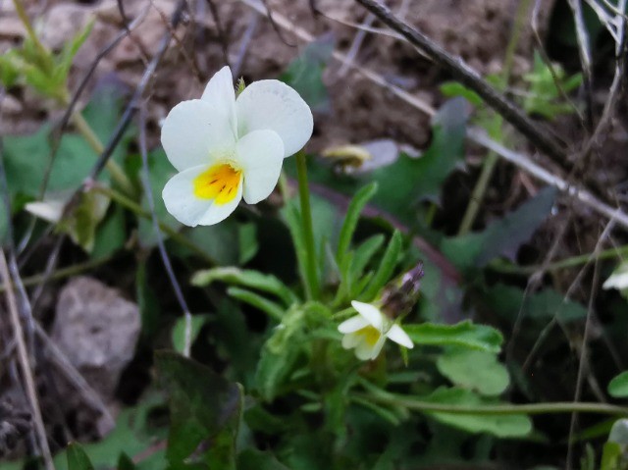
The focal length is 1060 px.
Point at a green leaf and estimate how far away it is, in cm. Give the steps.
Position in the image: (407, 169)
Edges: (342, 192), (464, 137)
Size in pixels = √((464 − 342)² + (192 − 137)²) = 134 px
Actual size ≈ 2.3 cm
Depth = focal length × actual size / size in pixels = 1060 × 2.3 / 134 = 18.2 cm
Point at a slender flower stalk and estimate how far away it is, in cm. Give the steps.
Position in the image: (306, 227)
Edges: (300, 152), (312, 299)
Size in pixels = √((312 − 300)² + (299 − 152)²) = 147 px
Actual size ≈ 2.0 cm
Depth = focal length × actual size / size in pixels = 1060 × 2.0 / 147 = 14.4 cm
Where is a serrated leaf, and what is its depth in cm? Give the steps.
Position in the image: (478, 419)
Edges: (425, 397), (529, 432)
Size in pixels = √((529 − 425)² + (432 − 397)²) = 110 px
Actual size ≈ 1.6 cm
Depth = focal length × actual size / size in pixels = 1060 × 1.6 / 110 = 15.4 cm
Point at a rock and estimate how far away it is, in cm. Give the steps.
Position in the image: (96, 332)
Edges: (81, 277), (112, 397)
Size in pixels = √((112 − 81)² + (397 − 277)²) = 124 px
Actual size ≈ 2.1 cm
Depth = focal length × actual size / size in pixels = 1060 × 2.1 / 124 = 18.0 cm
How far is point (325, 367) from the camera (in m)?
0.16
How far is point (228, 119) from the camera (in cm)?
13.0
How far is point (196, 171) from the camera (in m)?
0.13
